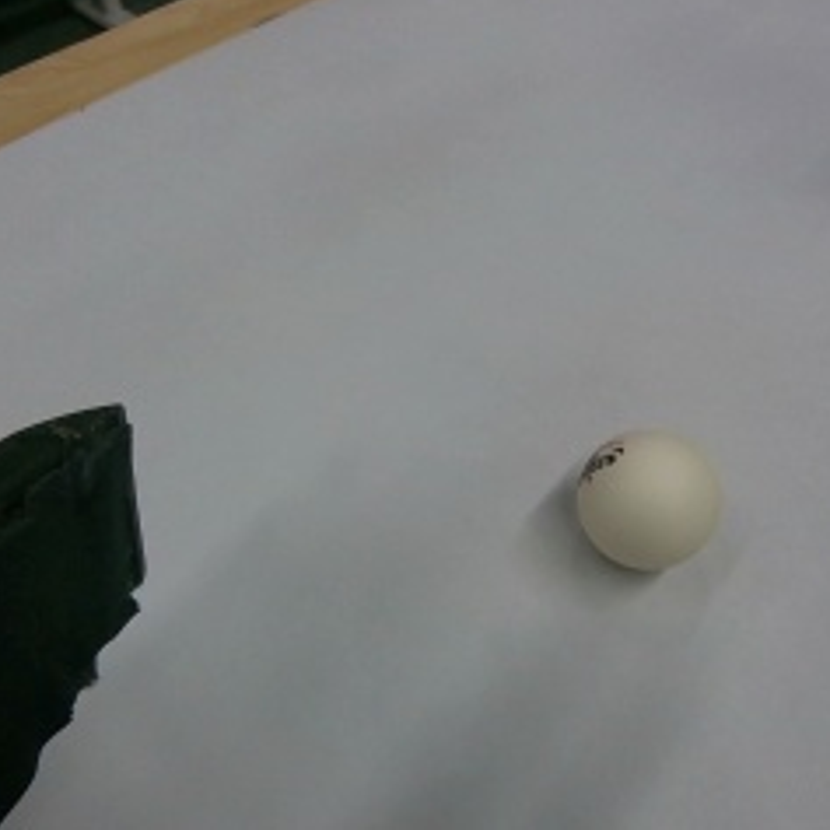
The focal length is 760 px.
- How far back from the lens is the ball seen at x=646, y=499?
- 0.203 meters
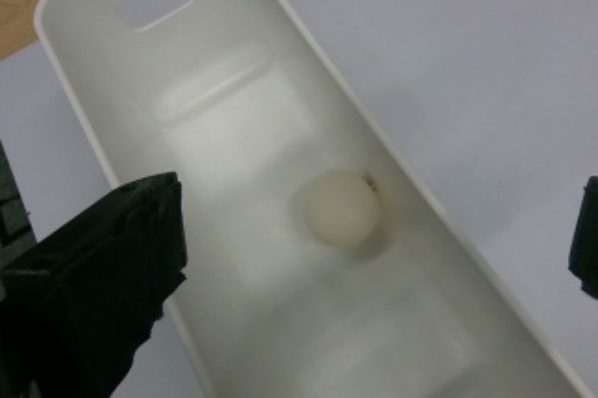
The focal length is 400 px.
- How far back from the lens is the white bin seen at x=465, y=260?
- 0.137 meters
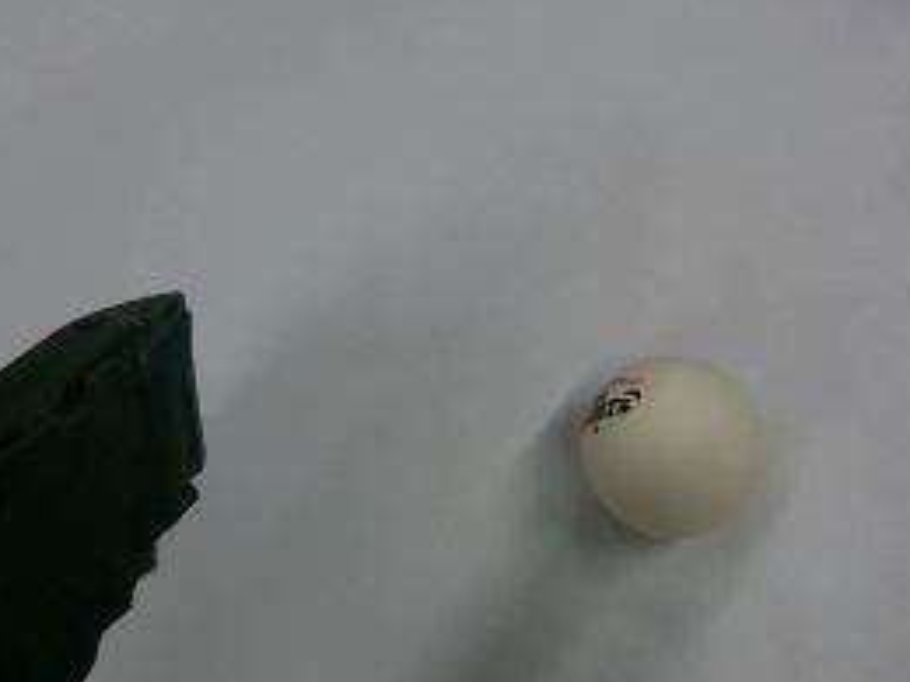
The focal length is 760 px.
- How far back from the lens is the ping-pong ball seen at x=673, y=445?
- 0.154 meters
